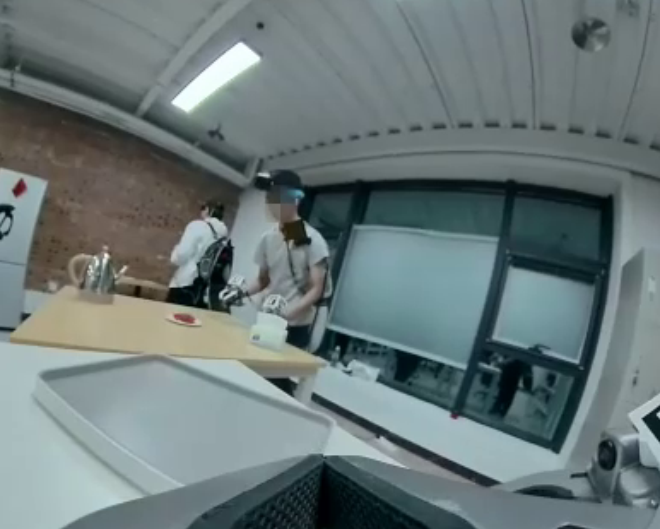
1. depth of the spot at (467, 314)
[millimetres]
2215
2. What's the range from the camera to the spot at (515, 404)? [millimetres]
1714
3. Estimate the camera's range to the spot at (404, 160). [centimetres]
261.3
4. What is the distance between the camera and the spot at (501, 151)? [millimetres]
2039
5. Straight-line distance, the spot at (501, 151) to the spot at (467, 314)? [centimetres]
147.1
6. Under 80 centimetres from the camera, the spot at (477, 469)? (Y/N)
N
